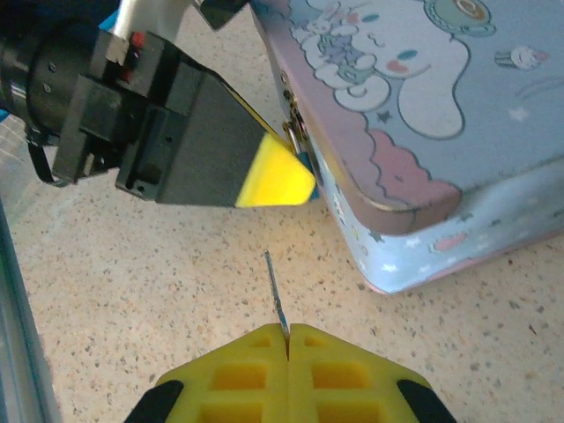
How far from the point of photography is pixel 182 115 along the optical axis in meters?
0.143

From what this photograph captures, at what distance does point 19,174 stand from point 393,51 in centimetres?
44.0

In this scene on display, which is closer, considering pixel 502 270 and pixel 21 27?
pixel 21 27

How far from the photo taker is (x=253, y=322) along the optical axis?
202 millimetres

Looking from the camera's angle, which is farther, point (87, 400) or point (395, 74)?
point (87, 400)

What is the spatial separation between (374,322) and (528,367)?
66 mm

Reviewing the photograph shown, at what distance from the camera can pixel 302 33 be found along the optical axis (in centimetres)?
16.5

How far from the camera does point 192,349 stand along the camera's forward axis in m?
0.207

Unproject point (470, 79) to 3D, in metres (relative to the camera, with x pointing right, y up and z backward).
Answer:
(0.068, 0.050, -0.125)

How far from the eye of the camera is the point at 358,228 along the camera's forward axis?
0.449 ft

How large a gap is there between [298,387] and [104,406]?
0.206m

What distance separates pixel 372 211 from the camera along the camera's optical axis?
10.9cm

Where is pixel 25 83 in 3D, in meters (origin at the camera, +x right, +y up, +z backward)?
(-0.112, 0.057, -0.147)

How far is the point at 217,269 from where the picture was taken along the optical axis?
0.755 feet

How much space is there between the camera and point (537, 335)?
5.89 inches

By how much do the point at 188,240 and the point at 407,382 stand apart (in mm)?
212

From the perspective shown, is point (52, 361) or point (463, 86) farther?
point (52, 361)

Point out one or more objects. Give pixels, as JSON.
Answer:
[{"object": "key", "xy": [274, 287]}]
